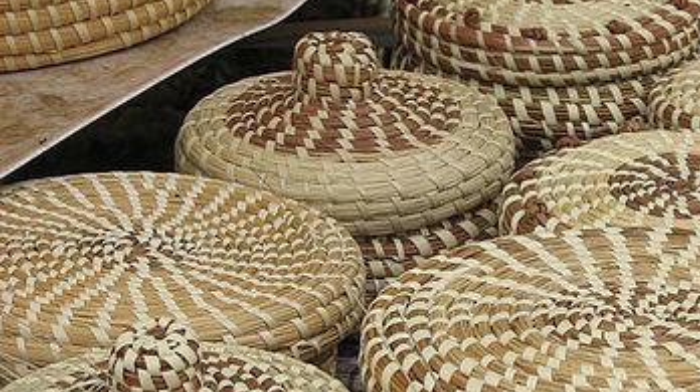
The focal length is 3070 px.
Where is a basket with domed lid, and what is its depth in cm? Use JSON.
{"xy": [361, 149], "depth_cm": 168.9}
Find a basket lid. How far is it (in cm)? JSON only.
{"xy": [622, 364], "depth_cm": 140.5}
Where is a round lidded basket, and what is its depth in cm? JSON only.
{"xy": [688, 191], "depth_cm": 163.3}
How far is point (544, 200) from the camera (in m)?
1.646
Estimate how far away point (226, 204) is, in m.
1.647
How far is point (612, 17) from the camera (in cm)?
181.7
